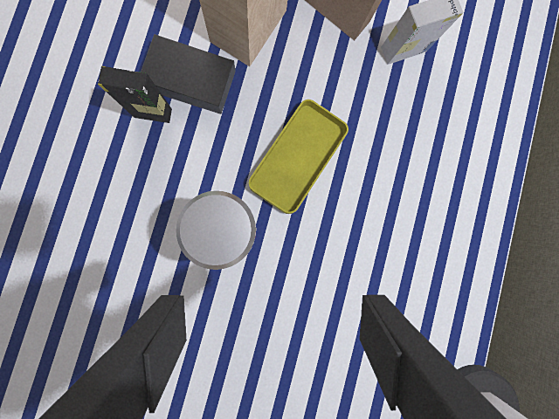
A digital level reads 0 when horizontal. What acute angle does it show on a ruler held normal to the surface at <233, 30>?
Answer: 0°
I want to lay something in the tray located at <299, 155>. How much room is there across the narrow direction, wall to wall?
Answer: 6.4 centimeters
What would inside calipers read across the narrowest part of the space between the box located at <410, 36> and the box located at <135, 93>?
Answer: 28.2 centimeters
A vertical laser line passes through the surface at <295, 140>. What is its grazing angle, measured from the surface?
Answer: 90°
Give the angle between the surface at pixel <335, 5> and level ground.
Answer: 90°
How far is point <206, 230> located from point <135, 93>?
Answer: 15.9 centimeters
